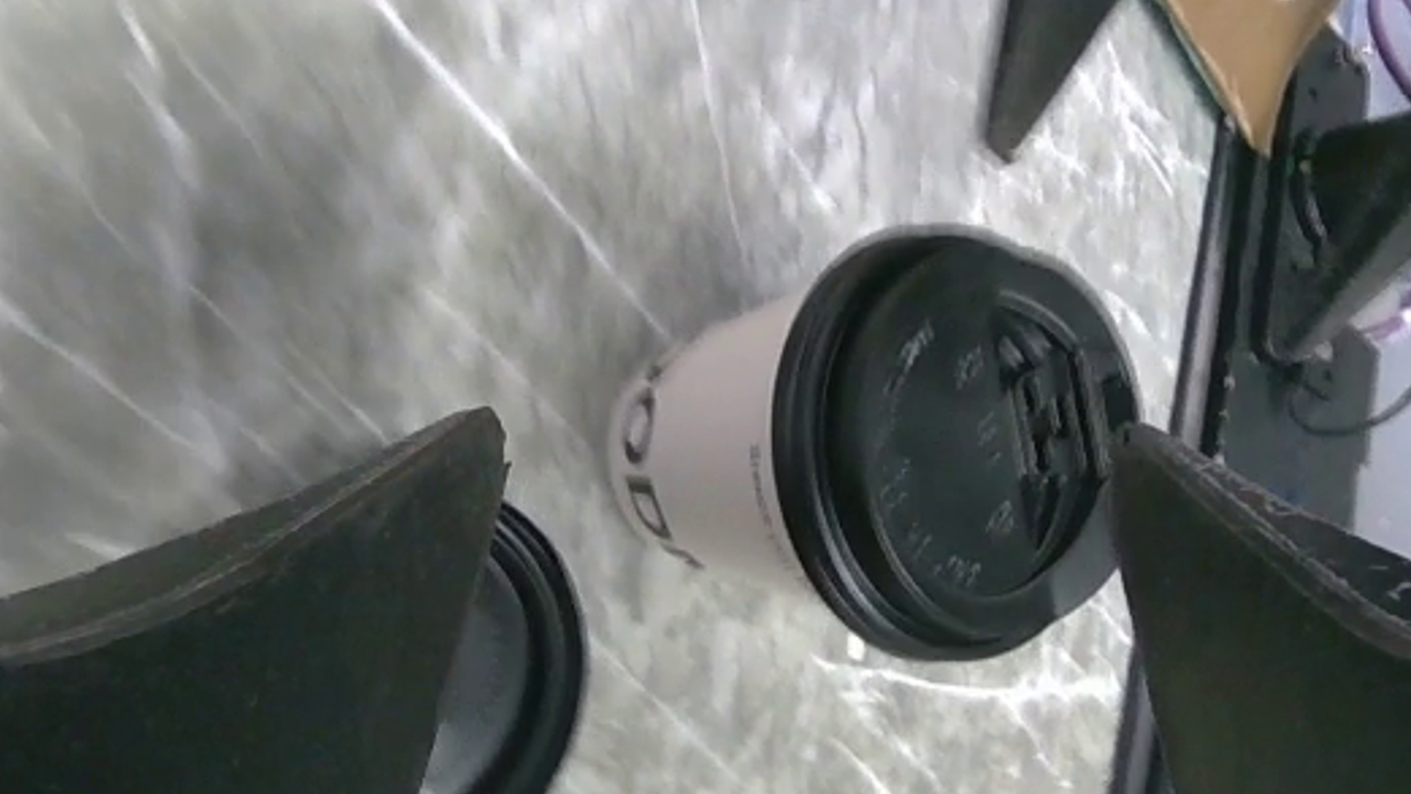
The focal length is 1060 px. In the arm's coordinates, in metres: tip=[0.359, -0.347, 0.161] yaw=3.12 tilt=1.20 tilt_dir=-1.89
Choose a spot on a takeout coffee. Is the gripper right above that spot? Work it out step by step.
Takeout coffee: pixel (886, 445)
Going straight down, the gripper lands at: (477, 488)
Offset right in the image ≈ 0.038 m
Offset up in the image ≈ 0.005 m
Image right, in the arm's axes = (cos(yaw), sin(yaw)) = (cos(3.12), sin(3.12)) = (-1.000, 0.022)
Image up, in the arm's axes = (-sin(yaw), cos(yaw)) = (-0.022, -1.000)
Move = offset right × image right + offset up × image up = 0.038 × (-1.000, 0.022) + 0.005 × (-0.022, -1.000) = (-0.038, -0.004) m
Target = tip + move = (0.359, -0.347) + (-0.038, -0.004) = (0.321, -0.351) m
Distance to move = √((-0.038)² + (-0.004)²) = 0.038 m
Lined up (within 0.02 m)? 0.038 ≥ 0.02, so no
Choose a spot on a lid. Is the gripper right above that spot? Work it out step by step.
Lid: pixel (513, 689)
Going straight down, the gripper lands at: (477, 488)
Offset right in the image ≈ 0.012 m
Offset up in the image ≈ -0.048 m
Image right, in the arm's axes = (cos(yaw), sin(yaw)) = (cos(3.12), sin(3.12)) = (-1.000, 0.022)
Image up, in the arm's axes = (-sin(yaw), cos(yaw)) = (-0.022, -1.000)
Move = offset right × image right + offset up × image up = 0.012 × (-1.000, 0.022) + (-0.048) × (-0.022, -1.000) = (-0.011, 0.048) m
Target = tip + move = (0.359, -0.347) + (-0.011, 0.048) = (0.348, -0.299) m
Distance to move = √((-0.011)² + 0.048²) = 0.049 m
Lined up (within 0.02 m)? 0.049 ≥ 0.02, so no
